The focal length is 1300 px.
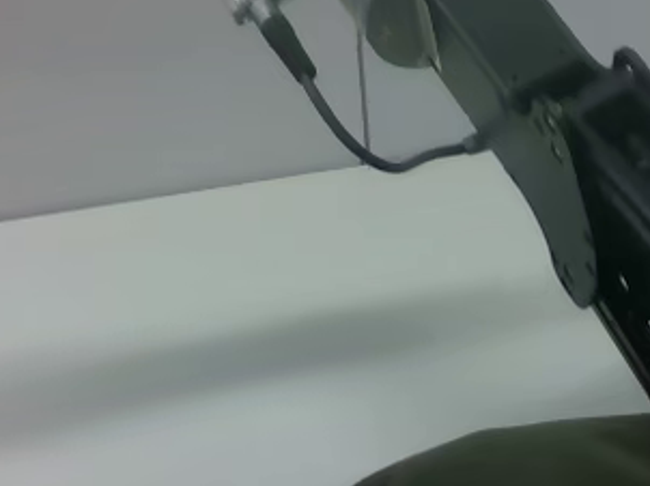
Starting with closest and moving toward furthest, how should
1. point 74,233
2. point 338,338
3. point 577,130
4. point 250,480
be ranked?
1. point 577,130
2. point 250,480
3. point 338,338
4. point 74,233

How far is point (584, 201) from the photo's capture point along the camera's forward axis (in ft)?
1.36

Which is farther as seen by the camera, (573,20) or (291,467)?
(573,20)

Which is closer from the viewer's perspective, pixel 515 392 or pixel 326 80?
pixel 515 392

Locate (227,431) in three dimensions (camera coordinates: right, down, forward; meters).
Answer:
(-0.041, 0.080, 0.550)

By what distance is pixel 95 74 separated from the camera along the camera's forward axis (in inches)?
34.15

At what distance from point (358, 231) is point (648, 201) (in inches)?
16.58

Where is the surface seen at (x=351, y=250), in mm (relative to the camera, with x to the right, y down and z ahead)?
(16, 4, 764)

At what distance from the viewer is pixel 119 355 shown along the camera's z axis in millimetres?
639

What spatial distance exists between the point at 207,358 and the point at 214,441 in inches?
3.60

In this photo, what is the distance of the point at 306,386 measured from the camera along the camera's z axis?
58.6 centimetres

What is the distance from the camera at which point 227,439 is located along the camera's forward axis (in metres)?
0.54

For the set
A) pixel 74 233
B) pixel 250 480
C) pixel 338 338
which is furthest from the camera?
pixel 74 233

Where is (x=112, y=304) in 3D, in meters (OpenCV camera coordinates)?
(-0.114, 0.033, 0.709)

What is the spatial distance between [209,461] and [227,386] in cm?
7.2

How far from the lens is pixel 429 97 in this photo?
950mm

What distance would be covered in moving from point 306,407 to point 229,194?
0.35m

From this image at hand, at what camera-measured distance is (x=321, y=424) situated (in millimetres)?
547

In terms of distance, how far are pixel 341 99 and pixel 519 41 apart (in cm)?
49.4

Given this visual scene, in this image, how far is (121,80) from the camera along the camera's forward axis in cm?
87.4

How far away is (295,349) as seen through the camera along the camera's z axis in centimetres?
62.9

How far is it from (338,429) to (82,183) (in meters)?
0.40
